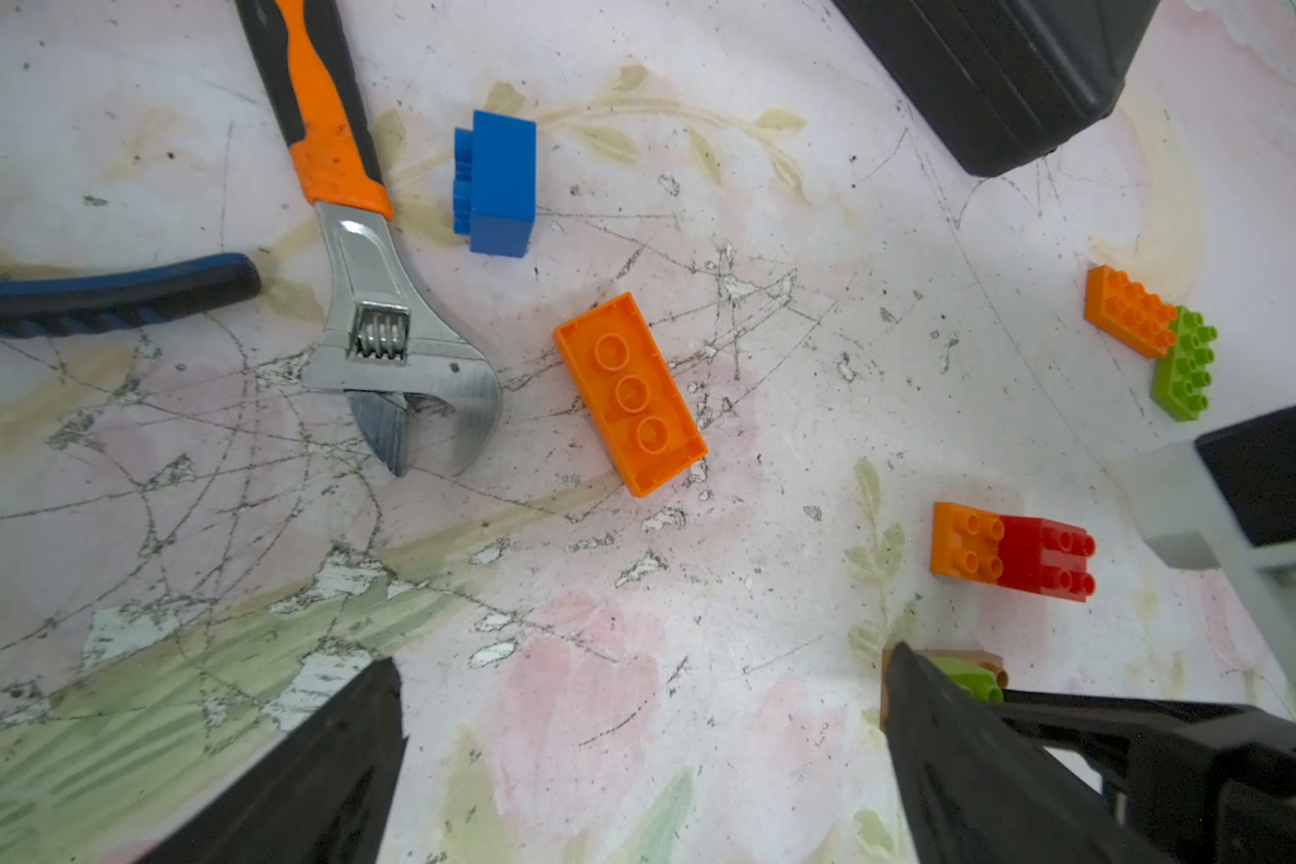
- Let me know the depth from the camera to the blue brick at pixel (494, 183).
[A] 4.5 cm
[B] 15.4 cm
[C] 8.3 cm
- [B] 15.4 cm
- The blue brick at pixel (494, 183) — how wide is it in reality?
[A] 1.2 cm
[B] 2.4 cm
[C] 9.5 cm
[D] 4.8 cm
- [B] 2.4 cm
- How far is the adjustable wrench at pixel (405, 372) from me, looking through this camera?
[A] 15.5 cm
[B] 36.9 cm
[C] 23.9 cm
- [A] 15.5 cm
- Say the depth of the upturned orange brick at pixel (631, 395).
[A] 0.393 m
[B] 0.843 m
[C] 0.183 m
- [C] 0.183 m
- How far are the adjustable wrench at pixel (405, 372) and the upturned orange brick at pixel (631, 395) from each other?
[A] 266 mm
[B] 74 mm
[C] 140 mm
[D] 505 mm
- [B] 74 mm
